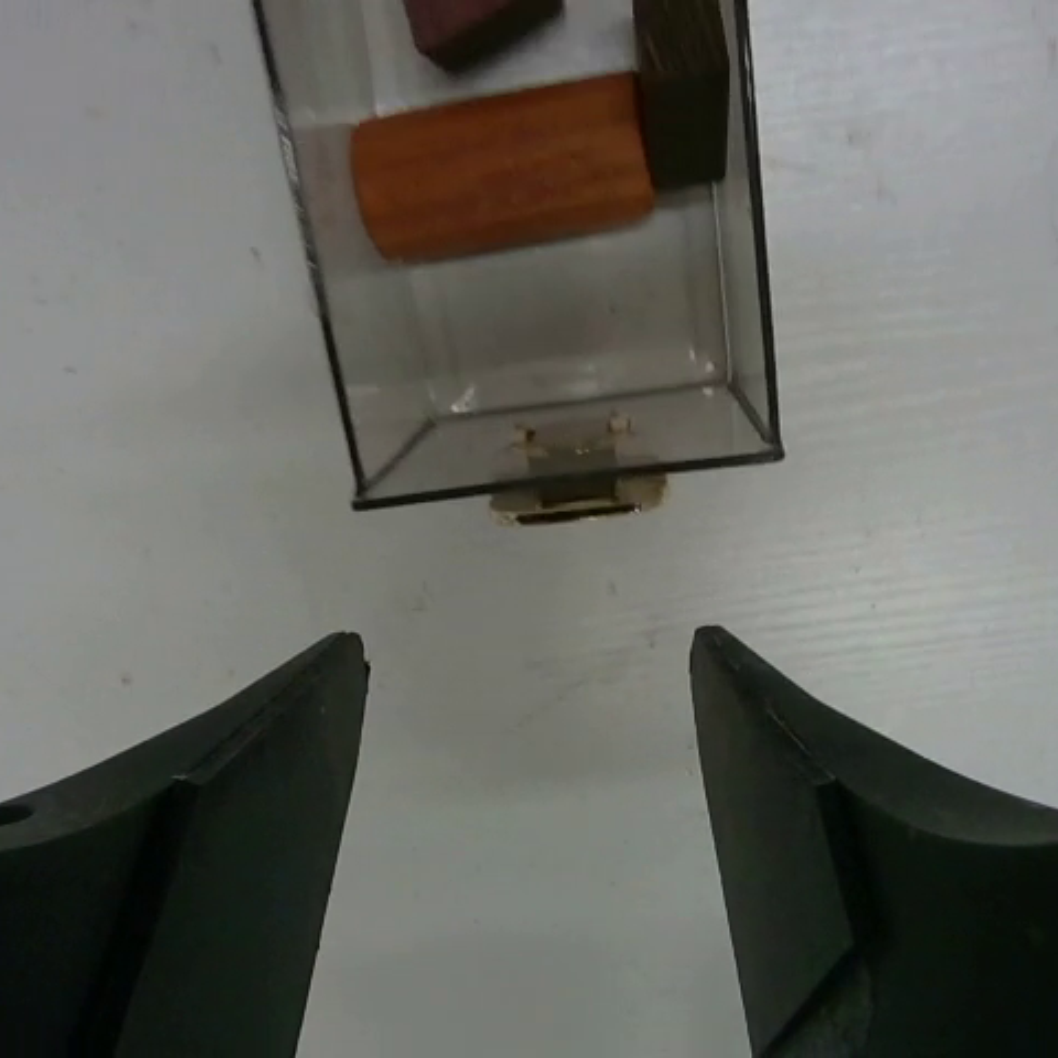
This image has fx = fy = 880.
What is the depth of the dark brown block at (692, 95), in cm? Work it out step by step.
Real size: about 1.7 cm
Opposite edges: (638, 97), (729, 94)
Size in pixels = sqrt((729 - 638)^2 + (97 - 94)^2) = 91 px
Depth = focal length * real size / size in pixels = 880 * 1.7 / 91 = 16.4 cm
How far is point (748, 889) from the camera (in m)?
0.105
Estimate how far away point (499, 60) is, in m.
0.193
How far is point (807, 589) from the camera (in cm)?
23.0
